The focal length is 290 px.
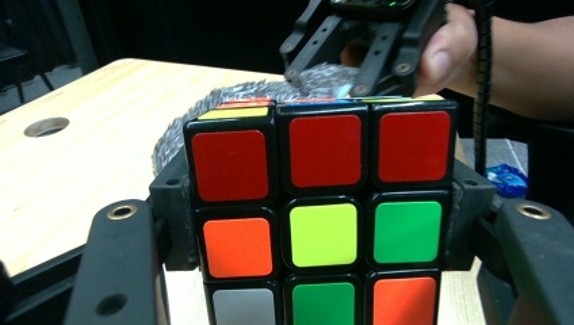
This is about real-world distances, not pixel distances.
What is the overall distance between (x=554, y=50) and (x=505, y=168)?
1.20 meters

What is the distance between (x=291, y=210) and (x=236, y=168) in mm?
18

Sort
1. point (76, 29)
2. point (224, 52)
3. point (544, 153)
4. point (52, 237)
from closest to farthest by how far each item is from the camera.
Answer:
point (52, 237)
point (544, 153)
point (224, 52)
point (76, 29)

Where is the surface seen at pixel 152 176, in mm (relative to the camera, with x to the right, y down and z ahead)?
(-140, 15, 305)

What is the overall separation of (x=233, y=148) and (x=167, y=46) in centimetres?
105.8

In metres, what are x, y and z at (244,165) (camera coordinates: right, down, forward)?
(-0.010, 0.001, 0.072)

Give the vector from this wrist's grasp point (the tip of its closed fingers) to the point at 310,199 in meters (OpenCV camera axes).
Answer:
(-0.004, 0.007, -0.038)

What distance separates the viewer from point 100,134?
364 mm

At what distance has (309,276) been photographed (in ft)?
0.26

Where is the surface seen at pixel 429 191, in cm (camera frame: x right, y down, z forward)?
(3.6, 0.7, 7.4)

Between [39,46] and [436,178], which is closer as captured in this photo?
[436,178]

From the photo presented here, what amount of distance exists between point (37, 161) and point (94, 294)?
0.36 meters

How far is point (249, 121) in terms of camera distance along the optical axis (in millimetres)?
69

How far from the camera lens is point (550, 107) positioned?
0.30m

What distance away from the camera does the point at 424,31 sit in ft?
0.49

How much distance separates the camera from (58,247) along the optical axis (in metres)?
0.24

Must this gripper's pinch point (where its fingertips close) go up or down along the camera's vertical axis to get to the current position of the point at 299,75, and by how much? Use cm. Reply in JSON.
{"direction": "up", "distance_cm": 5.0}

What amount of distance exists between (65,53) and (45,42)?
126mm

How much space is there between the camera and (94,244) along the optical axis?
63mm

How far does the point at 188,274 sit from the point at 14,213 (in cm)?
18.2

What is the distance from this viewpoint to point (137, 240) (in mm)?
64

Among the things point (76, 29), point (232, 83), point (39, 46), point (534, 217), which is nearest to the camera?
point (534, 217)

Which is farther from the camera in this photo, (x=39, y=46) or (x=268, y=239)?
(x=39, y=46)

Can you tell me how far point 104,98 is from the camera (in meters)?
0.44

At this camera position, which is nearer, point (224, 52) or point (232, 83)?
point (232, 83)

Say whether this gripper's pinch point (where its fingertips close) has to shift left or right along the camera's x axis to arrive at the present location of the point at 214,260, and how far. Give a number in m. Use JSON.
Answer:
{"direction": "left", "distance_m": 0.029}

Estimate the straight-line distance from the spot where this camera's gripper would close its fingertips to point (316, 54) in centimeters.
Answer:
8.9
